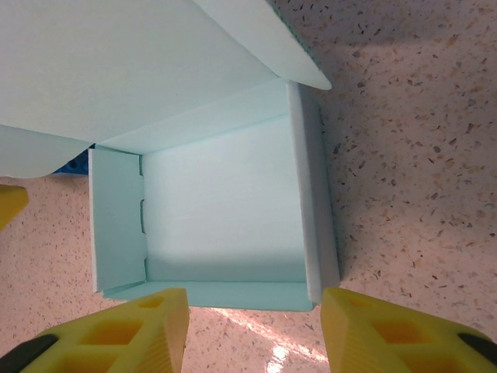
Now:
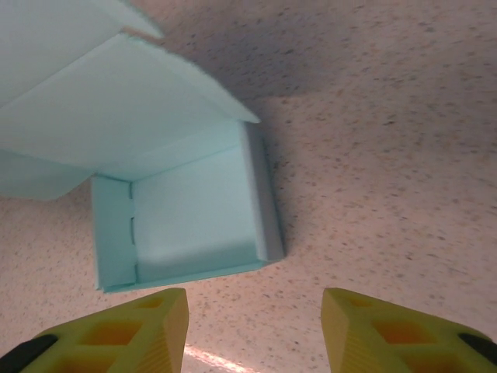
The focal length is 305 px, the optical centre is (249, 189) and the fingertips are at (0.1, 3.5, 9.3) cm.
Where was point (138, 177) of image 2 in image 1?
[151, 149]
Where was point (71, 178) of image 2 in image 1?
[62, 151]
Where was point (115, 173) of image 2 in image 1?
[120, 144]
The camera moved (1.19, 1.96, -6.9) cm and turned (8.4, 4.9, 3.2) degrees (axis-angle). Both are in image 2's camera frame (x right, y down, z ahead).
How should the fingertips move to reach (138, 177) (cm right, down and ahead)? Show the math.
In image 1: (151, 149)
Lens distortion: small
With the camera's turn undone = (151, 149) rotated by (-8.4, -4.9, -3.2) degrees = (121, 200)
Disparity in y = 200 - 177 = 23 px
Pixels from centre = 200 - 189 = 11 px
Depth = (focal length · move down - pixels from centre · move ahead) / disparity = (305 · 1.96 - 11 · (-6.9)) / 23 = (597.8 - (-75.9)) / 23 = 673.7 / 23 = 29.3 cm
Right of the camera = (x - centre x) · depth / focal length = (138 - 249) · 29.3 / 305 = -10.7 cm
Down from the camera = (y - centre y) · depth / focal length = (177 - 189) · 29.3 / 305 = -1.2 cm
From the fingertips = (right, down, depth) - fingertips = (-10.7, -1.2, 29.3) - (0.1, 3.5, 9.3) = (-10.8, -4.7, 20.0) cm
Would closing now pinch that exact spot? no
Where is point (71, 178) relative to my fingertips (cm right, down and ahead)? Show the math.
In image 1: (62, 151)
Lens distortion: small
With the camera's turn undone = (62, 151) rotated by (-8.4, -4.9, -3.2) degrees = (24, 207)
Disparity in x = 24 - 71 = -47 px
Pixels from centre = 24 - 249 = -225 px
Depth = (focal length · move right - pixels from centre · move ahead) / disparity = (305 · 1.19 - (-225) · (-6.9)) / (-47) = (362.95 - 1552.5) / (-47) = -1189.55 / (-47) = 25.3 cm
Right of the camera ≈ -15.0 cm
Down from the camera ≈ -0.9 cm
From the fingertips = (right, down, depth) - fingertips = (-15.0, -0.9, 25.3) - (0.1, 3.5, 9.3) = (-15.1, -4.4, 16.0) cm
Would closing now pinch that exact spot? no
